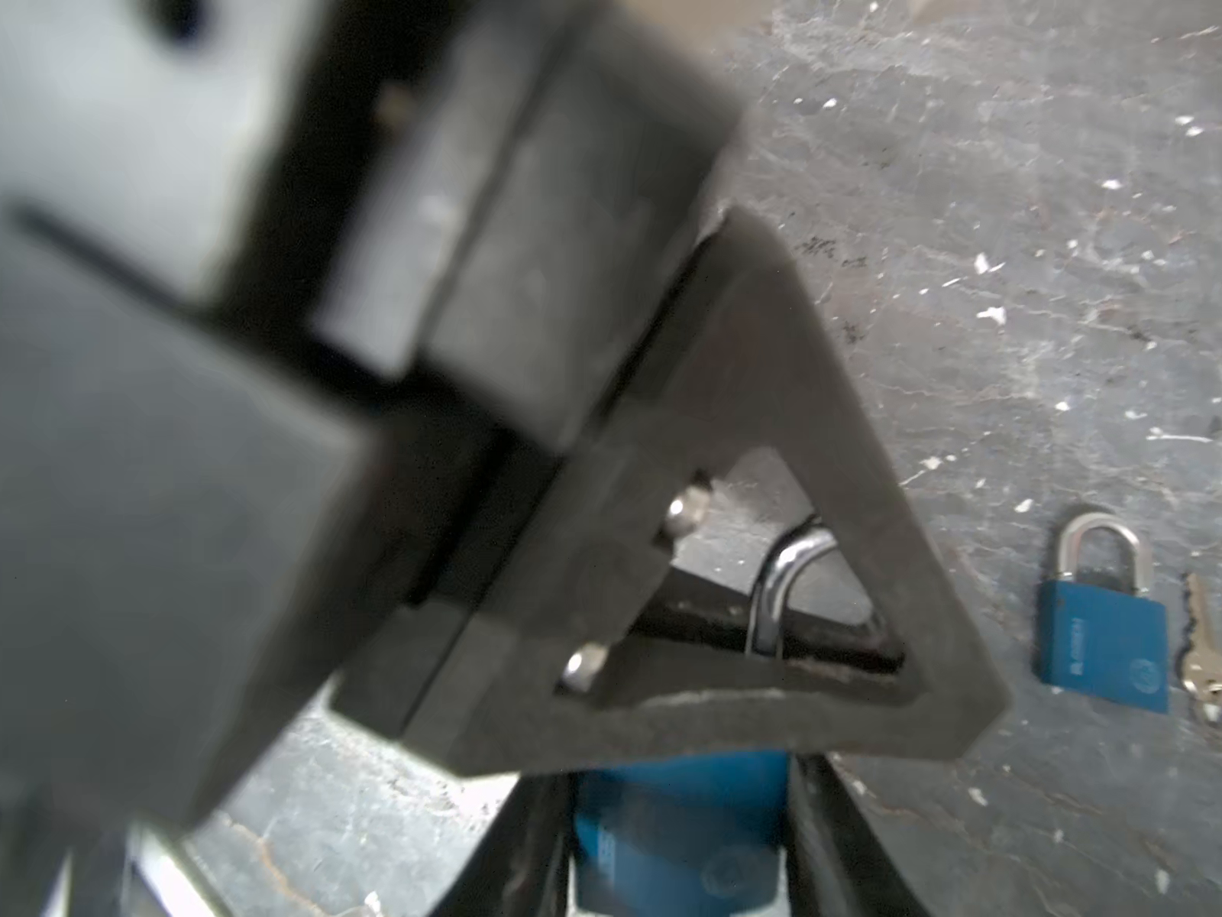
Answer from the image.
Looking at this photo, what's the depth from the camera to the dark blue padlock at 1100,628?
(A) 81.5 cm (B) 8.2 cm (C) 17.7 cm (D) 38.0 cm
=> (C)
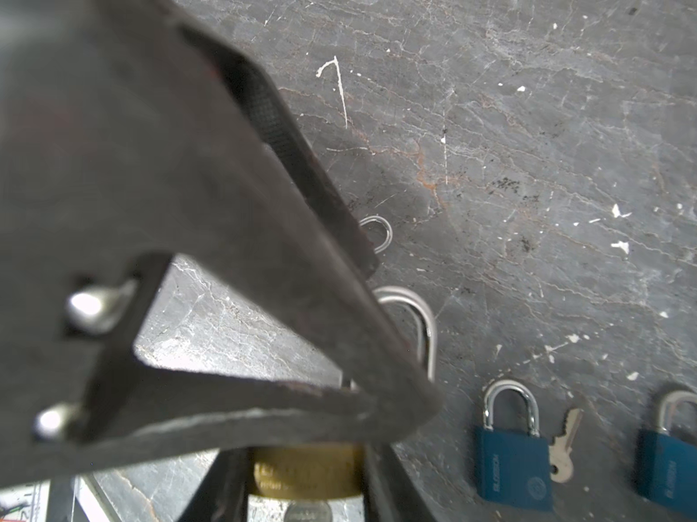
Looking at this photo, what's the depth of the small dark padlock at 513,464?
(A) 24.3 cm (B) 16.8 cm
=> (B)
